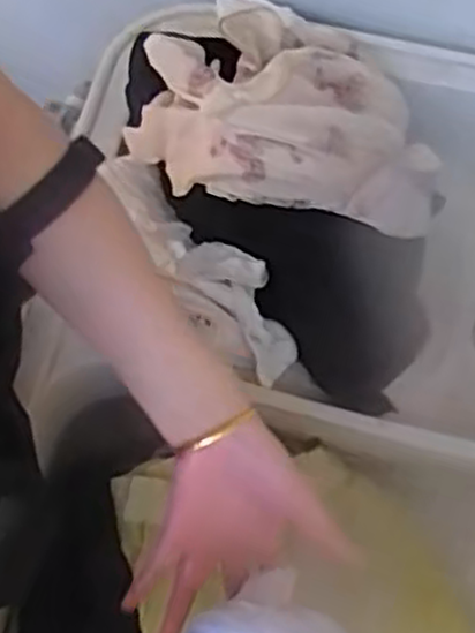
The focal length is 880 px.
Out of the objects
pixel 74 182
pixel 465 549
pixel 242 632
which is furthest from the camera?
pixel 465 549

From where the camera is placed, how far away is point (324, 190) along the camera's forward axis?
0.74 metres

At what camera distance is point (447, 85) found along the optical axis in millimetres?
811

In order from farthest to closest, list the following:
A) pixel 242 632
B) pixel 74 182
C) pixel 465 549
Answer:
1. pixel 465 549
2. pixel 74 182
3. pixel 242 632

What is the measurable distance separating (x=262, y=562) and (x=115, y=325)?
0.19 metres

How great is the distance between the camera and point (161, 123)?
0.71 meters

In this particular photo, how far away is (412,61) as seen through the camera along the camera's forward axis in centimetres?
81.9

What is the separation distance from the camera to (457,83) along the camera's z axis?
2.655 feet

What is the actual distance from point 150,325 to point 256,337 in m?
0.24

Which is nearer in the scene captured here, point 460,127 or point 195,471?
point 195,471

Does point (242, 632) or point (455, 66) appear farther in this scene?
point (455, 66)

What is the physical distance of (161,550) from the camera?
0.55 meters

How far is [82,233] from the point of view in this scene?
0.50m

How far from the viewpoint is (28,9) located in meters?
0.97

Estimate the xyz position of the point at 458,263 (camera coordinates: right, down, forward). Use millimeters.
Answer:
(226, -54, 889)

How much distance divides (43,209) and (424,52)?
1.589 feet

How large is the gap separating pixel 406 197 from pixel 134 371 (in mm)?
382

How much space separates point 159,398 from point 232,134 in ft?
0.81

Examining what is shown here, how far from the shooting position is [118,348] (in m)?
0.52

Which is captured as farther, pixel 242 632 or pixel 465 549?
pixel 465 549

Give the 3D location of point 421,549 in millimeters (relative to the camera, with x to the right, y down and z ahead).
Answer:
(161, 204, 769)

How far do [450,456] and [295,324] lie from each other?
0.17 meters

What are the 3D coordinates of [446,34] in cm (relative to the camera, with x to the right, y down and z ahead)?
(19.6, -26.5, 81.0)
